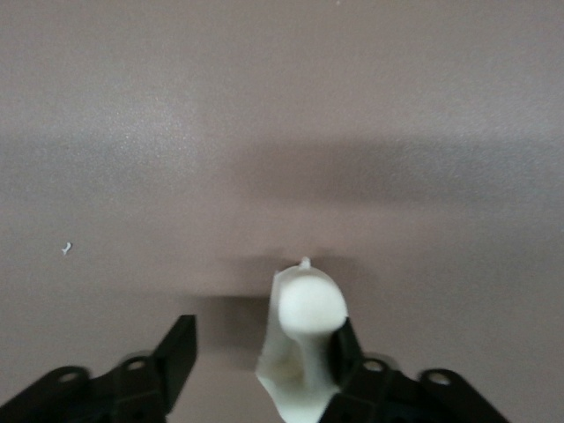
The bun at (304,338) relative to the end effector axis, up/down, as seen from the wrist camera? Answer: In the gripper's frame, the bun at (304,338) sits relative to its pointing line, up or down, at 1.5 cm up.
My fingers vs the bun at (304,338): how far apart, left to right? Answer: The lateral offset of the bun at (304,338) from the gripper fingertips is 1.8 cm right.
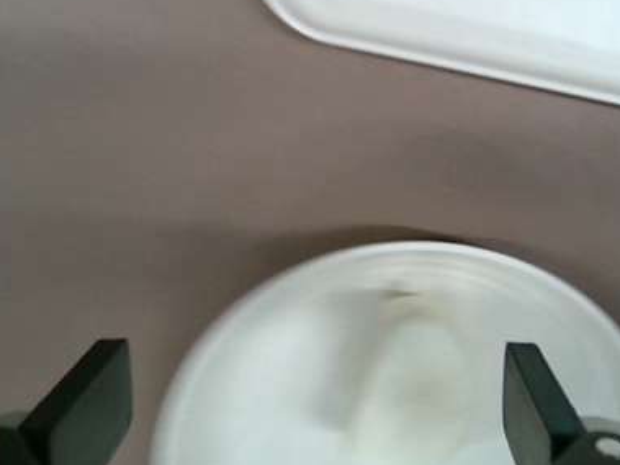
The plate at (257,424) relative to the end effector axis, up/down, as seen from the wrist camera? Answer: In the gripper's frame, the plate at (257,424) sits relative to its pointing line, up or down, at 6.3 cm down.
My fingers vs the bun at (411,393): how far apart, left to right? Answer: The lateral offset of the bun at (411,393) from the gripper fingertips is 3.1 cm right.
